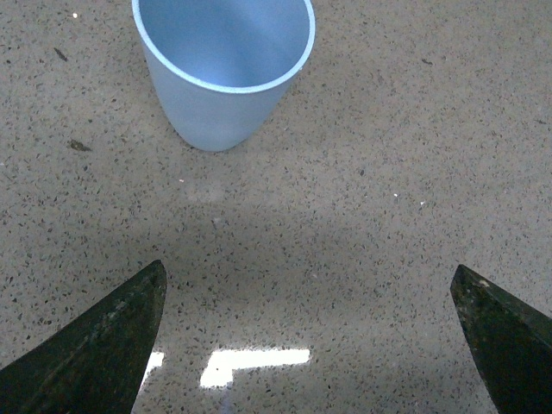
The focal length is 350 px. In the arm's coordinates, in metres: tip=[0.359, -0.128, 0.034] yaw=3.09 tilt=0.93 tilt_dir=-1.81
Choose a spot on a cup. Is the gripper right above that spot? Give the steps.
Cup: at (225, 72)
Where the gripper would land: (238, 313)
Offset right in the image ≈ -0.024 m
Offset up in the image ≈ 0.153 m
Image right, in the arm's axes = (cos(yaw), sin(yaw)) = (cos(3.09), sin(3.09)) = (-0.999, 0.052)
Image up, in the arm's axes = (-sin(yaw), cos(yaw)) = (-0.052, -0.999)
Move = offset right * image right + offset up * image up = -0.024 * (-0.999, 0.052) + 0.153 * (-0.052, -0.999) = (0.016, -0.154) m
Target = tip + move = (0.359, -0.128) + (0.016, -0.154) = (0.375, -0.282) m
Length of the move = sqrt(0.016^2 + (-0.154)^2) = 0.155 m
Lined up (within 0.02 m)? 0.155 >= 0.02, so no
